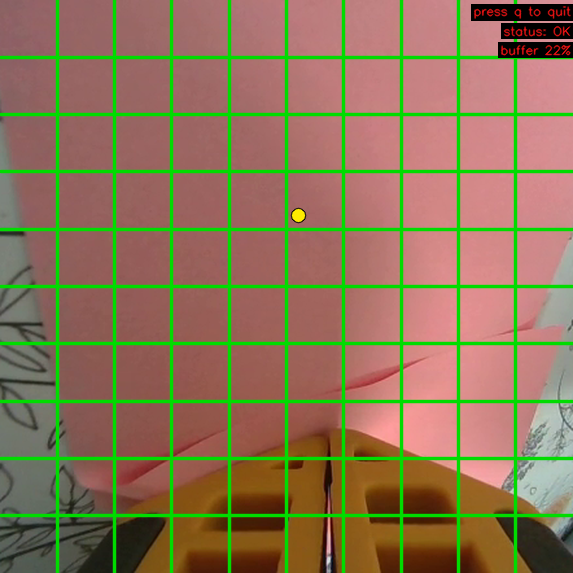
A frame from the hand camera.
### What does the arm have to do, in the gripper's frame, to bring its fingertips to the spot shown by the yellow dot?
Left 0.4 centimetres, up 5.0 centimetres and back 0.8 centimetres

